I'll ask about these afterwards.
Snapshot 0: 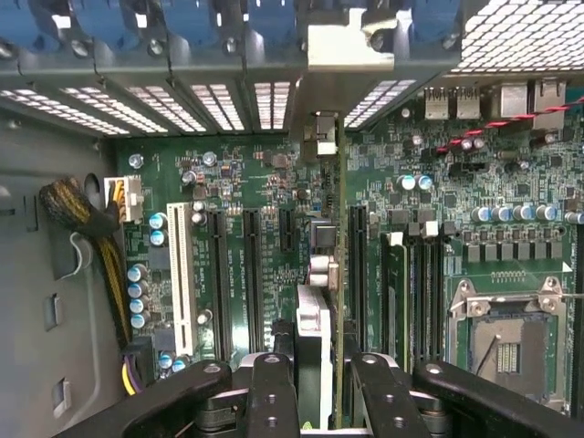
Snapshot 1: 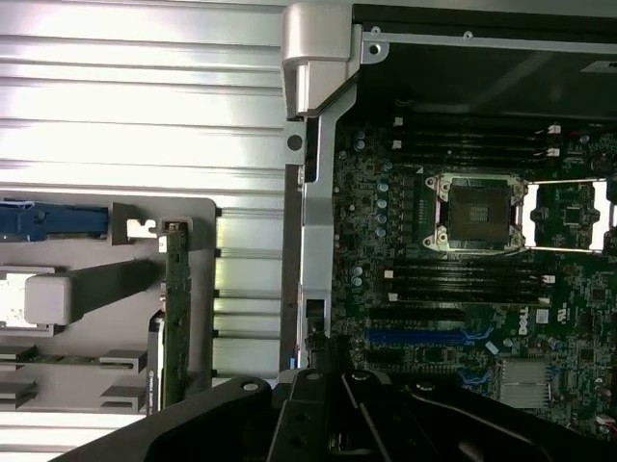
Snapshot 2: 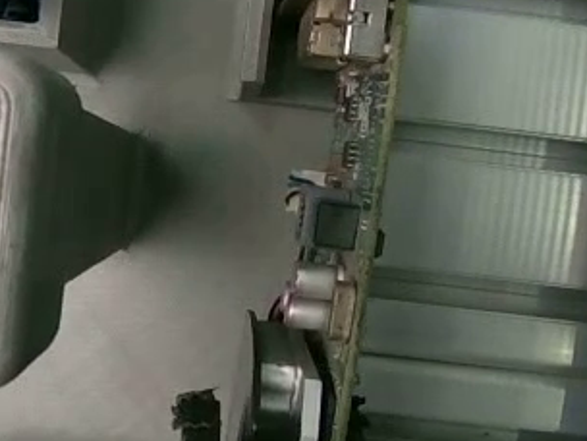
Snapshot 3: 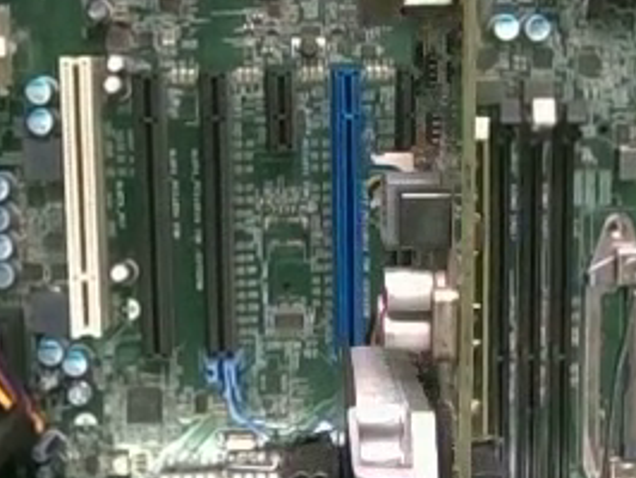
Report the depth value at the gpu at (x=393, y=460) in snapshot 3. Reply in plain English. Approximately 0.125 meters.
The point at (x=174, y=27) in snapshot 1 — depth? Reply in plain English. Maybe 0.360 meters.
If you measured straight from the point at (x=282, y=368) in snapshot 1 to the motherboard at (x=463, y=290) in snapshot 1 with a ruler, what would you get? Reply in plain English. 0.184 meters
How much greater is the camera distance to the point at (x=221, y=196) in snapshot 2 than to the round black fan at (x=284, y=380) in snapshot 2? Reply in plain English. Estimated 0.074 meters.
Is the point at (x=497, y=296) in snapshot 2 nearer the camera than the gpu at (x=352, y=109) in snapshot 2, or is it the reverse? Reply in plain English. The closer one is the gpu at (x=352, y=109) in snapshot 2.
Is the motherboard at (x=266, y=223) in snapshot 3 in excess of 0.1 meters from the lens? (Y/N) Y
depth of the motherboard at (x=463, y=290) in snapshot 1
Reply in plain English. Depth: 0.352 meters.
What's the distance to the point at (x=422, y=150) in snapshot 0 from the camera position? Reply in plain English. I'd say 0.211 meters.
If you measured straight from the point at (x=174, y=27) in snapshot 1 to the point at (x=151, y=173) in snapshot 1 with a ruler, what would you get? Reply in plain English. Best guess: 0.142 meters.
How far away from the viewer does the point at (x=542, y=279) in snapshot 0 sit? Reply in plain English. The depth is 0.222 meters.
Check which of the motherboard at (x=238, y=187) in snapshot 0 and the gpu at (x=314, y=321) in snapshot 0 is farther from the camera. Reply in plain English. The farther one is the motherboard.
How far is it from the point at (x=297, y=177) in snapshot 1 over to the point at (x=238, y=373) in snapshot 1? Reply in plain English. Best guess: 0.200 meters.
